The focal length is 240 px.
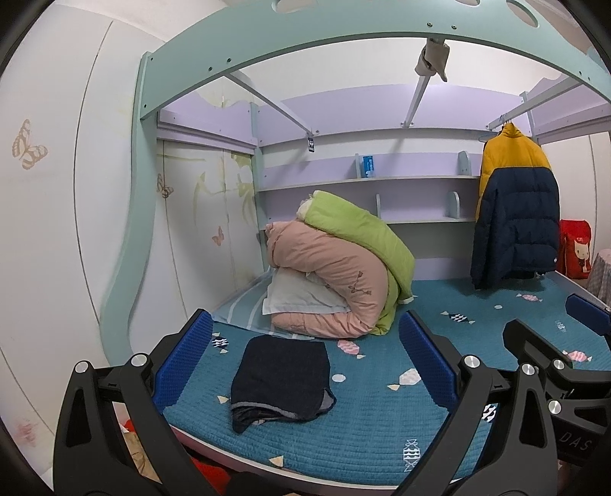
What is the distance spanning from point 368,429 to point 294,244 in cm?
71.5

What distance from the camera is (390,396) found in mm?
539

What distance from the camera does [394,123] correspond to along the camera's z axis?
116.3cm

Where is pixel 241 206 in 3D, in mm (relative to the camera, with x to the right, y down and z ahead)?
(-373, -228, 1324)

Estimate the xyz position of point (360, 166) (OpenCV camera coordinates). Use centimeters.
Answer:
(30.6, -44.1, 123.3)

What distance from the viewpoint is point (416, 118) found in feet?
3.67

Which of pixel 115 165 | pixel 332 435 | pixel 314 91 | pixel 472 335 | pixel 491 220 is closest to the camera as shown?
pixel 332 435

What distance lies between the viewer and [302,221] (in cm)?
96.9

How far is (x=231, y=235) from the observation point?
1231mm

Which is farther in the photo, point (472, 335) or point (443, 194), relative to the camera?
point (443, 194)

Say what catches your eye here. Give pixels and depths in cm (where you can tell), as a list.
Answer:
- teal bed cover (363,430): 43.8 cm
- pillow (302,297): 92.0 cm
- dark navy garment (280,376): 58.4 cm
- red bag (576,248)

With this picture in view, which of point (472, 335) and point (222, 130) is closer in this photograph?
point (472, 335)

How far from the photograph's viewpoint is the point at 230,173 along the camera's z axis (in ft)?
3.98

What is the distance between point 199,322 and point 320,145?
1427mm

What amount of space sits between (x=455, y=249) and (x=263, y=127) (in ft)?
4.74

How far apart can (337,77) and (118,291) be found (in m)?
1.58

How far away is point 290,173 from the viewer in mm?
1440

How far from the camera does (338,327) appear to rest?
2.772 ft
